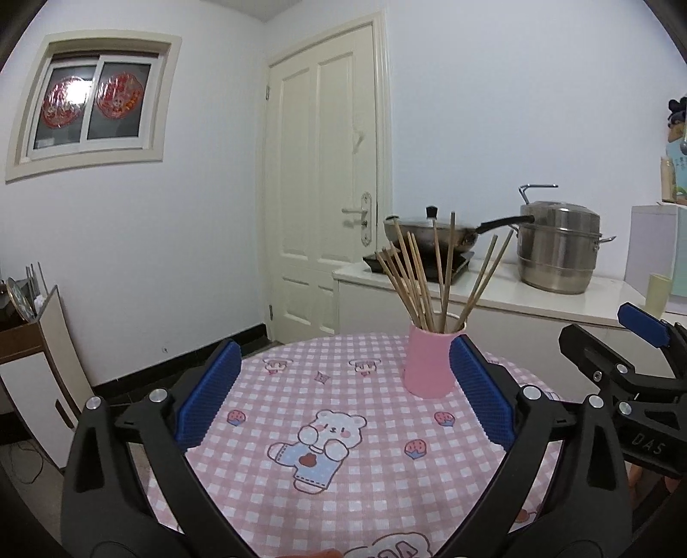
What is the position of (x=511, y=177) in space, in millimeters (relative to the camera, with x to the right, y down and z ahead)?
(640, -339, 844)

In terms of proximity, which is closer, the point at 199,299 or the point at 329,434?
the point at 329,434

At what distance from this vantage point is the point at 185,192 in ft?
4.276

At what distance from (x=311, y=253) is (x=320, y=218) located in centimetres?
21.6

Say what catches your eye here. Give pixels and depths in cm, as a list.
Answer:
- round bench (344,429): 28.4 cm
- cream door (331,193): 134.9 cm

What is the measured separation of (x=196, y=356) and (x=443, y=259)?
5.052 feet

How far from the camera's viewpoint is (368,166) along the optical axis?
1.190 m

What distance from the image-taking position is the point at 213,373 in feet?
0.278

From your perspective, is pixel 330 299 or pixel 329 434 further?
pixel 330 299

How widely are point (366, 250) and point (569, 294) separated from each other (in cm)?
92.2

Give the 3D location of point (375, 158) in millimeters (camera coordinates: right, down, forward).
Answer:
(139, -497, 1158)

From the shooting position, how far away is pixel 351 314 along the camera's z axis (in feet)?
2.529

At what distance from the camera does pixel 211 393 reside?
8.1cm

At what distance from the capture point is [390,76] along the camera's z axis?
40.35 inches

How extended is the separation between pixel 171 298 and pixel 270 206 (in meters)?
0.854

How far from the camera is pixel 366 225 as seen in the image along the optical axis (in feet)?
4.104

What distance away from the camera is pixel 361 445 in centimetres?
25.9

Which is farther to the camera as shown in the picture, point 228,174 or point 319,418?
point 228,174
